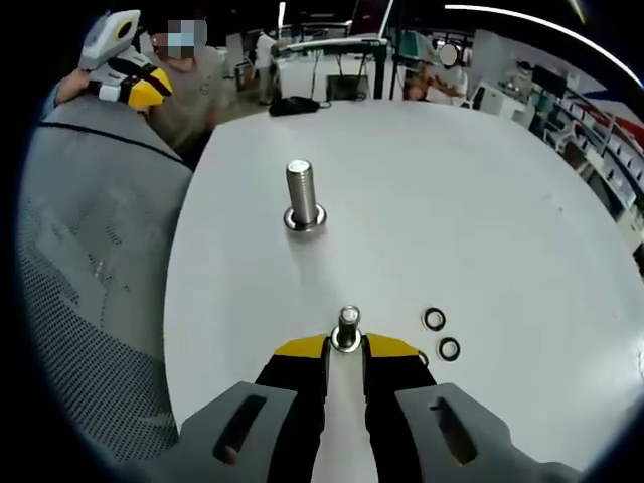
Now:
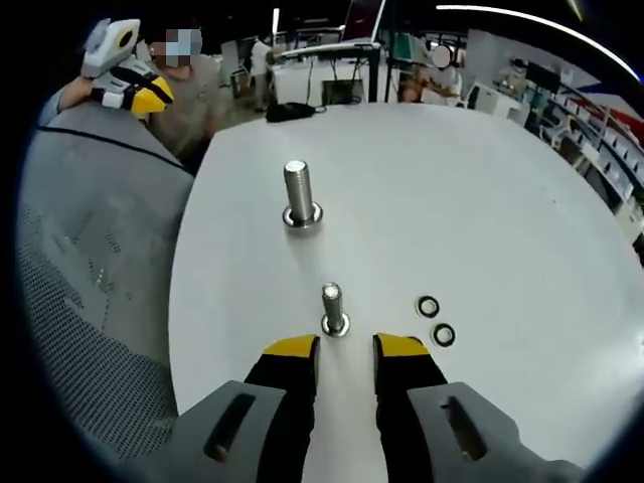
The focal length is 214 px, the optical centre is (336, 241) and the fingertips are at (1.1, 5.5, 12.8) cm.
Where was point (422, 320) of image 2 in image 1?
[427, 333]
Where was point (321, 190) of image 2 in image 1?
[324, 188]
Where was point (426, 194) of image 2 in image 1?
[432, 197]
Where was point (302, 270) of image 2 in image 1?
[304, 275]
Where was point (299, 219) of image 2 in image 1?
[301, 223]
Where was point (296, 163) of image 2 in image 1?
[299, 163]
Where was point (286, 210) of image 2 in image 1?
[287, 212]
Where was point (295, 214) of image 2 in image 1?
[297, 217]
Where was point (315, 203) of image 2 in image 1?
[318, 205]
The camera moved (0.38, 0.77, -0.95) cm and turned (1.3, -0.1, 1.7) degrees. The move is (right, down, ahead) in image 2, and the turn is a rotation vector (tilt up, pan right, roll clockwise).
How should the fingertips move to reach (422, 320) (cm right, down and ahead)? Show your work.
Same point in image 1: (427, 333)
Lens distortion: too large to triangulate
Depth by eye: about 14.2 cm
Right of the camera: about 6.4 cm
Down from the camera: about 5.9 cm
From the fingertips = (right, down, depth) - fingertips = (6.4, 5.9, 14.2) - (1.1, 5.5, 12.8) = (5.3, 0.4, 1.4) cm
Between the fingers? no
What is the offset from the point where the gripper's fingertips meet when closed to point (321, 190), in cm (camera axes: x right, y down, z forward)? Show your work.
Same point in image 1: (324, 188)
Lens distortion: small
Corrected for the turn = (324, 188) rotated by (-1.3, 0.1, -1.7) degrees = (323, 194)
Parallax in y = 194 - 190 = 4 px, too small to triangulate
Depth by eye: about 23.9 cm
Right of the camera = (x - centre x) * depth / focal length = (321 - 336) * 23.9 / 214 = -1.7 cm
Down from the camera = (y - centre y) * depth / focal length = (190 - 241) * 23.9 / 214 = -5.7 cm
From the fingertips = (right, down, depth) - fingertips = (-1.7, -5.7, 23.9) - (1.1, 5.5, 12.8) = (-2.8, -11.2, 11.1) cm
Between the fingers? no
